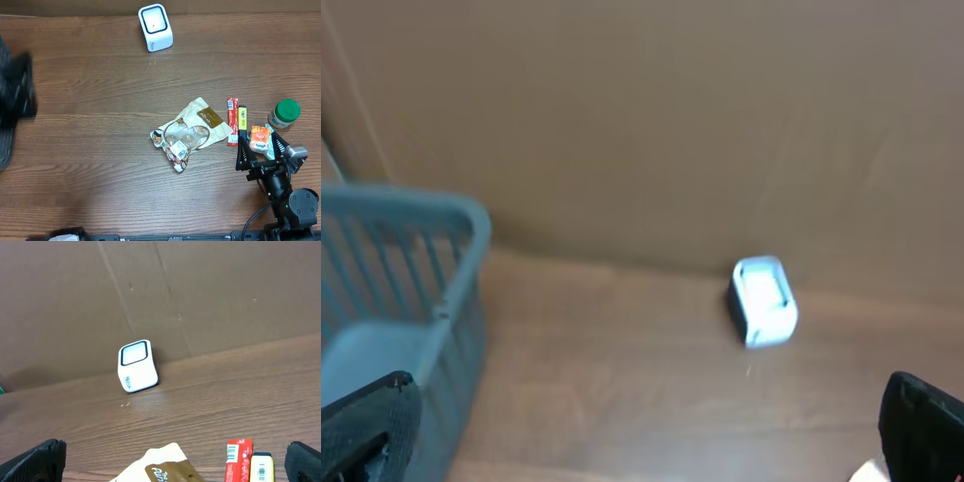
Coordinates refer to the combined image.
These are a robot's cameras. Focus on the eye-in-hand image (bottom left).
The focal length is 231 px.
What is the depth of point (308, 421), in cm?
31.8
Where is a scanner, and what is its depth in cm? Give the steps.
Location: (137, 366)
Edges: (117, 371), (154, 362)
Apparent span = √((154 − 117)² + (371 − 362)²) = 38 px
Physical span ≈ 9.0 cm
Distance = focal length × physical span / apparent span = 231 × 9.0 / 38 = 54.7 cm
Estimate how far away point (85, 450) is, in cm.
41.8
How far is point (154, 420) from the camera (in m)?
0.434
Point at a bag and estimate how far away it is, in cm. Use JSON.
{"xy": [157, 475], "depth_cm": 28.6}
